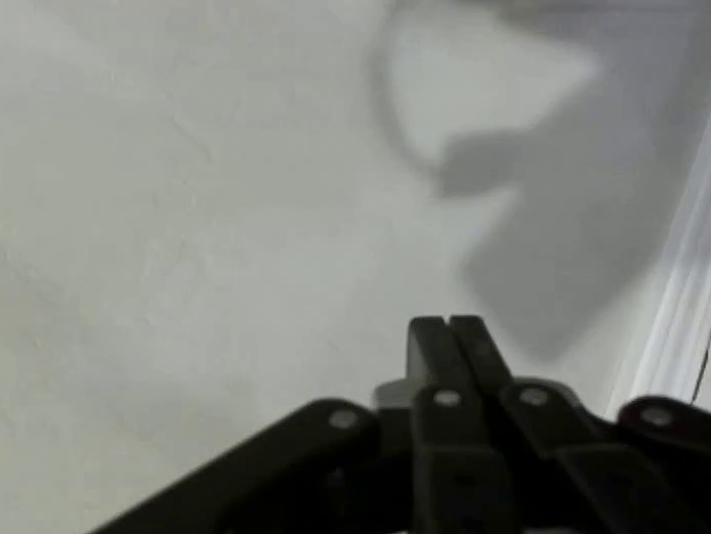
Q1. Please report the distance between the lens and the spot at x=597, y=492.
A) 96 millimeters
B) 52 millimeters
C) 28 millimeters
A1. A) 96 millimeters

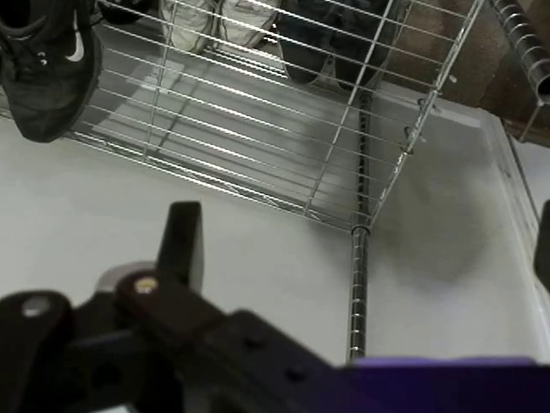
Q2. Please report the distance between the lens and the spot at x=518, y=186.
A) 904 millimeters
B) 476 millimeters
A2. A) 904 millimeters

